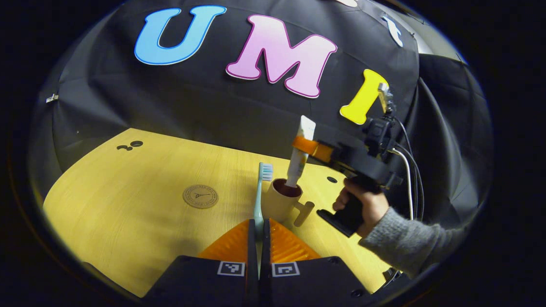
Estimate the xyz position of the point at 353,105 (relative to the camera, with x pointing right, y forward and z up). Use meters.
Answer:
(0.369, 0.608, 0.241)

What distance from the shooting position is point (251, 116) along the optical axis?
1.841 feet

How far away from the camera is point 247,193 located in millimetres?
427

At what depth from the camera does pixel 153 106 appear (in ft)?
1.461

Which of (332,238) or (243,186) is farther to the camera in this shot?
(243,186)

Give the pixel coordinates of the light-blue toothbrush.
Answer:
(259, 203)

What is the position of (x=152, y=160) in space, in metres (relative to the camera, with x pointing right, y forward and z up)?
(-0.384, 0.385, -0.028)

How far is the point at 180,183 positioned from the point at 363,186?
419mm

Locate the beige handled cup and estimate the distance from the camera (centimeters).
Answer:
(282, 203), 31.0 centimeters

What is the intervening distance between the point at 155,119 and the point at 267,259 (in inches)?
26.20

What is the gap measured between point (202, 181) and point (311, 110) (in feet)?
1.631

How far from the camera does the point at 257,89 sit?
1.626ft

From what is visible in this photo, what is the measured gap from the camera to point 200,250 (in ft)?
0.680

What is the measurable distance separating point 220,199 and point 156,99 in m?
0.478

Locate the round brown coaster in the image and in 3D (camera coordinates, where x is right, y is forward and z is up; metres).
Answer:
(200, 196), at (-0.180, 0.348, -0.125)

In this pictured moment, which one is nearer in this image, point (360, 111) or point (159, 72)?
point (159, 72)

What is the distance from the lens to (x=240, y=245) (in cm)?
9.0

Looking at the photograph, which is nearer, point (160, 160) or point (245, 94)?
point (160, 160)

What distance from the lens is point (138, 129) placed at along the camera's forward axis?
19.71 inches

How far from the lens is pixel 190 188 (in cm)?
36.0

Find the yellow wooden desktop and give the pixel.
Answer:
(135, 218)

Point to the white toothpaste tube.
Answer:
(298, 161)
